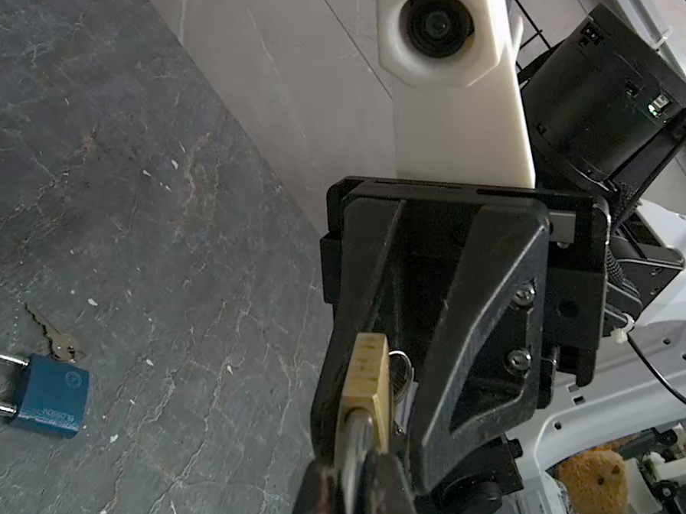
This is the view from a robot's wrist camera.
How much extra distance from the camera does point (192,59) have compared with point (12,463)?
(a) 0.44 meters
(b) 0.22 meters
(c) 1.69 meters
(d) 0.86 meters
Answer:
(a)
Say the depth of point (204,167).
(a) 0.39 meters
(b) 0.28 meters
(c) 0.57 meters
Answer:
(c)
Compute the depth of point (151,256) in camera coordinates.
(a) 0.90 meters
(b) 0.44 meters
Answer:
(b)
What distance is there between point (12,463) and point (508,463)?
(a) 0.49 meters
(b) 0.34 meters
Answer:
(b)
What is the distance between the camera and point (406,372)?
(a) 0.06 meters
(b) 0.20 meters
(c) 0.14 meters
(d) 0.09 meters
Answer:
(c)
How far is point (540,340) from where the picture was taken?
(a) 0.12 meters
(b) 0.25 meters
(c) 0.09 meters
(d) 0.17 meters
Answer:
(d)
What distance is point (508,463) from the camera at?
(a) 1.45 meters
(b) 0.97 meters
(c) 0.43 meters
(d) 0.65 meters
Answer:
(c)
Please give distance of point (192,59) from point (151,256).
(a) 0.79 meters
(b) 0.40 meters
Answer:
(b)
